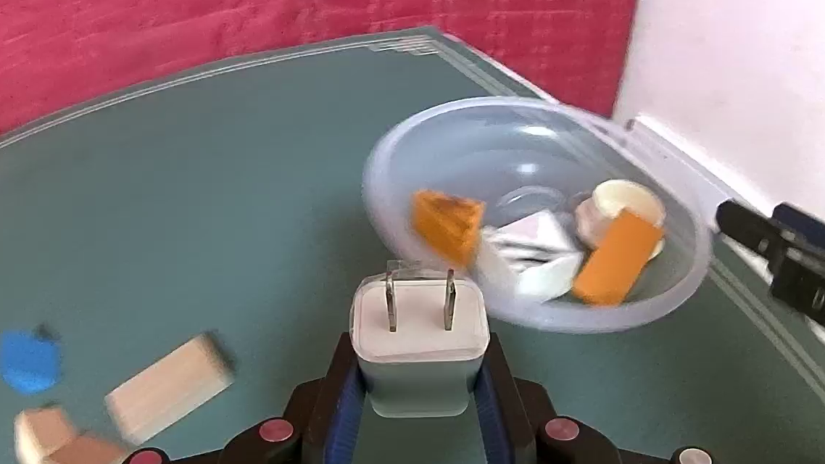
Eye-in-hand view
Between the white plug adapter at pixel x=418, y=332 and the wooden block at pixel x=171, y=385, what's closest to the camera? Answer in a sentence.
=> From the camera's viewpoint, the closer of the white plug adapter at pixel x=418, y=332 and the wooden block at pixel x=171, y=385 is the white plug adapter.
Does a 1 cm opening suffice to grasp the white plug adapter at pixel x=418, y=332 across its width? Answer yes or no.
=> No.
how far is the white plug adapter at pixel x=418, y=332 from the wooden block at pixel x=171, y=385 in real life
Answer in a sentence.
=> In the real scene, the wooden block at pixel x=171, y=385 and the white plug adapter at pixel x=418, y=332 are separated by 0.146 m, point to point.
